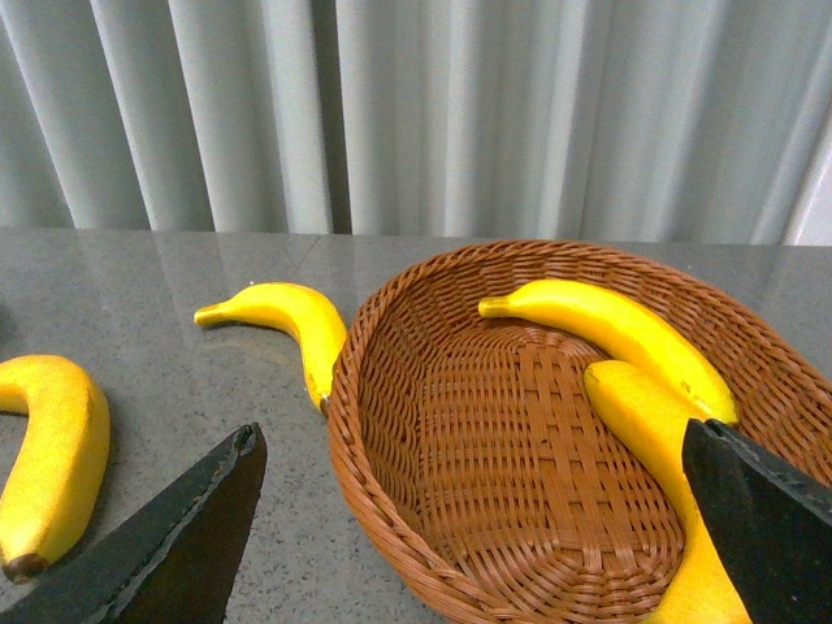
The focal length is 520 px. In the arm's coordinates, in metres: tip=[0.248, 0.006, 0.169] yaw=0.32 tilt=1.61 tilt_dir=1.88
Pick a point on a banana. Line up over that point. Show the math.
Banana: at (47, 501)
Where the gripper would land: below the picture
Error right in the picture ≈ -0.188 m
Error up in the picture ≈ 0.099 m
Picture right, in the arm's axes = (cos(yaw), sin(yaw)) = (cos(0.32), sin(0.32)) = (0.949, 0.315)
Picture up, in the arm's axes = (-sin(yaw), cos(yaw)) = (-0.315, 0.949)
Move = error right · picture right + error up · picture up = -0.188 · (0.949, 0.315) + 0.099 · (-0.315, 0.949) = (-0.210, 0.035) m
Goal = tip + move = (0.248, 0.006) + (-0.210, 0.035) = (0.038, 0.041) m
Length of the move = √((-0.210)² + 0.035²) = 0.213 m
Lined up before the move (within 0.02 m)? 0.213 ≥ 0.02, so no
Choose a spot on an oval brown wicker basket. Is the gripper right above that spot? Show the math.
Oval brown wicker basket: at (512, 512)
Where the gripper would land: below the picture
Error right in the picture ≈ 0.037 m
Error up in the picture ≈ 0.109 m
Picture right, in the arm's axes = (cos(yaw), sin(yaw)) = (cos(0.32), sin(0.32)) = (0.949, 0.315)
Picture up, in the arm's axes = (-sin(yaw), cos(yaw)) = (-0.315, 0.949)
Move = error right · picture right + error up · picture up = 0.037 · (0.949, 0.315) + 0.109 · (-0.315, 0.949) = (0.001, 0.115) m
Goal = tip + move = (0.248, 0.006) + (0.001, 0.115) = (0.249, 0.121) m
Length of the move = √(0.001² + 0.115²) = 0.115 m
Lined up (within 0.02 m)? 0.115 ≥ 0.02, so no
